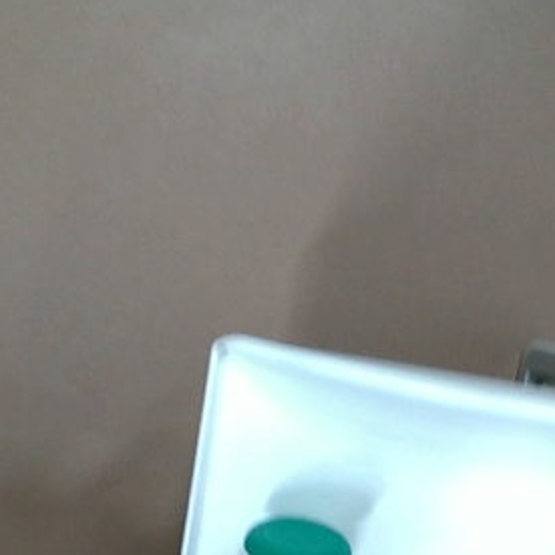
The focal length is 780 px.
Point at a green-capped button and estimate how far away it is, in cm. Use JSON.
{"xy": [298, 549], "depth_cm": 27.0}
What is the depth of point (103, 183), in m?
0.35
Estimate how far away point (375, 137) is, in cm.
35.1
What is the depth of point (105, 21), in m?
0.33
